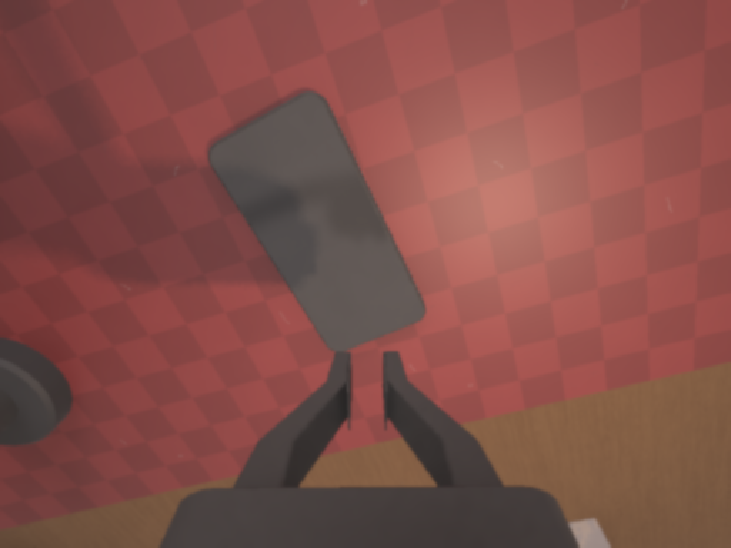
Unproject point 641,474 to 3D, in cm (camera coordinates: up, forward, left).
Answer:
(-69.3, 126.5, -95.5)

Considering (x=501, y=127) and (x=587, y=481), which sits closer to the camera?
(x=501, y=127)

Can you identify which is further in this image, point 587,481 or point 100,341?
point 587,481

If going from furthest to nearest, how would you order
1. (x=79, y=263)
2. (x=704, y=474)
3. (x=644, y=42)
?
(x=704, y=474) → (x=79, y=263) → (x=644, y=42)

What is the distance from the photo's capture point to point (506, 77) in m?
0.190

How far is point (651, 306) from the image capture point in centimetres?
24.4

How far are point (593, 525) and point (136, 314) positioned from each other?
172.5 cm

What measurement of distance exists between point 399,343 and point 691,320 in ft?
0.652

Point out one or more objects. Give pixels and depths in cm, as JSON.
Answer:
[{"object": "phone", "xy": [319, 221], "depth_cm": 21.5}]

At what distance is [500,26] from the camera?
7.13 inches

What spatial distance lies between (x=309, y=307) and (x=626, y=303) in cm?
21.0

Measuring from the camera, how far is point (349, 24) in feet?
0.596

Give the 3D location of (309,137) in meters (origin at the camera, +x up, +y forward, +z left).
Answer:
(0.073, 0.196, 0.030)

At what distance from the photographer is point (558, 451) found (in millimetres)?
1226

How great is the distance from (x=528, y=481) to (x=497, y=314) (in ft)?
4.416

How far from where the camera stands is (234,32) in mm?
184

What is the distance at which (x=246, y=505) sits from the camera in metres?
0.073

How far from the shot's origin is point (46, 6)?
0.180 m
